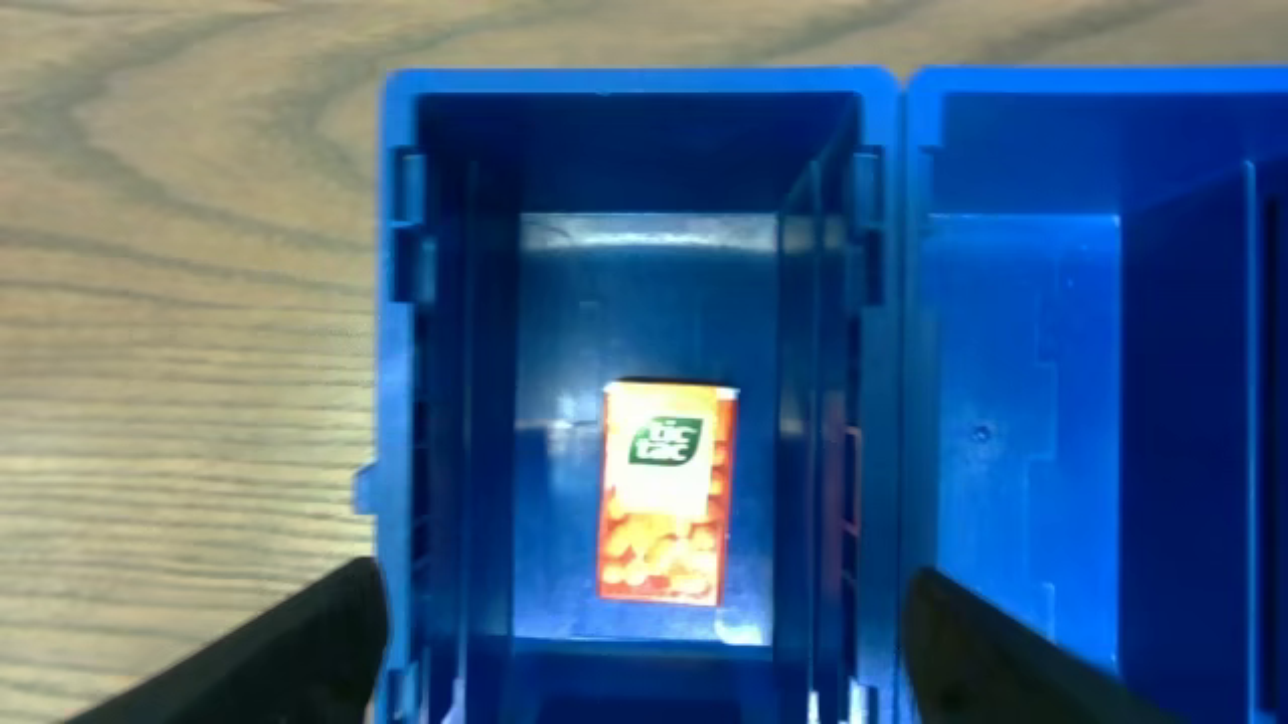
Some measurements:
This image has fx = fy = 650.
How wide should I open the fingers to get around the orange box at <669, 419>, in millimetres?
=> 31 mm
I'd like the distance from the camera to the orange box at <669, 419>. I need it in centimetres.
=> About 16 cm from the camera.
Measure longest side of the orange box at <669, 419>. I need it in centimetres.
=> 5 cm, roughly.
